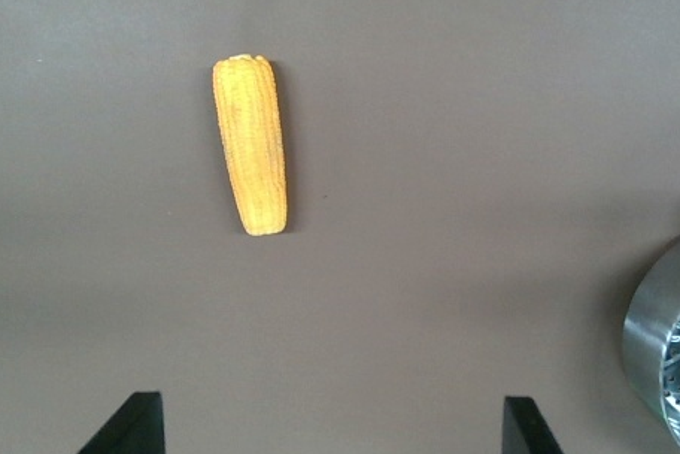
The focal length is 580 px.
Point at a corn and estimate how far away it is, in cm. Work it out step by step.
Location: (245, 85)
Edges: (240, 55), (262, 233)
Size in the image = √((262 − 240)² + (233 − 55)²) = 179 px
Physical size ≈ 15.2 cm
Depth = focal length × physical size ÷ size in the image = 580 × 15.2 ÷ 179 = 49.3 cm
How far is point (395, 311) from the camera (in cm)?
56.1
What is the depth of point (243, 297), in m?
0.555
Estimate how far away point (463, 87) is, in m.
0.521
